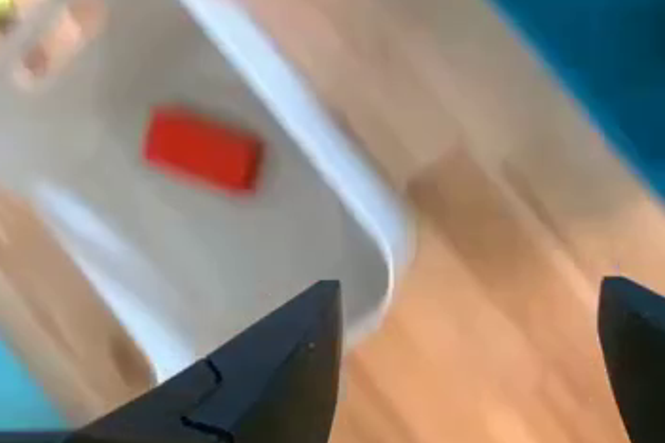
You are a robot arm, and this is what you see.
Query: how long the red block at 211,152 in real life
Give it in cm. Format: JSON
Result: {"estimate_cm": 6.5}
